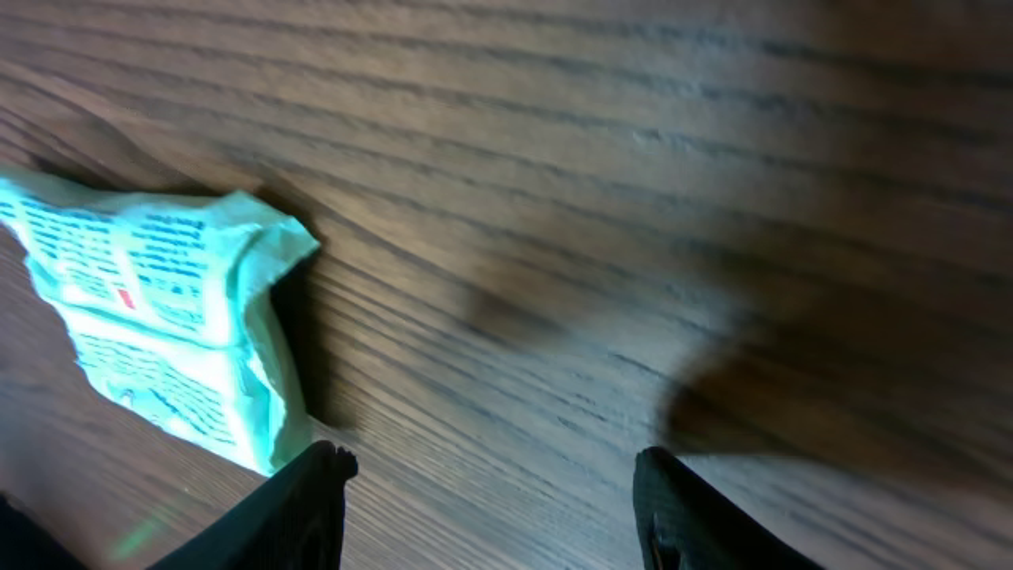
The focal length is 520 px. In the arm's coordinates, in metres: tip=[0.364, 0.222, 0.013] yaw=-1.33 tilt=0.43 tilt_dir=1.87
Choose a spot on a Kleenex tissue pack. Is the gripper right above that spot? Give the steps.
Kleenex tissue pack: pixel (155, 266)
Spot straight below the gripper: (540, 407)
Offset right in the image ~ -0.081 m
Offset up in the image ~ 0.027 m
Image right, in the arm's axes = (cos(yaw), sin(yaw)) = (cos(-1.33), sin(-1.33)) = (0.238, -0.971)
Image up, in the arm's axes = (-sin(yaw), cos(yaw)) = (0.971, 0.238)
Move = offset right * image right + offset up * image up = -0.081 * (0.238, -0.971) + 0.027 * (0.971, 0.238) = (0.007, 0.085) m
Goal = tip + move = (0.364, 0.222) + (0.007, 0.085) = (0.371, 0.307) m
Length of the move = sqrt(0.007**2 + 0.085**2) = 0.085 m
Lined up (within 0.02 m)? 0.085 >= 0.02, so no
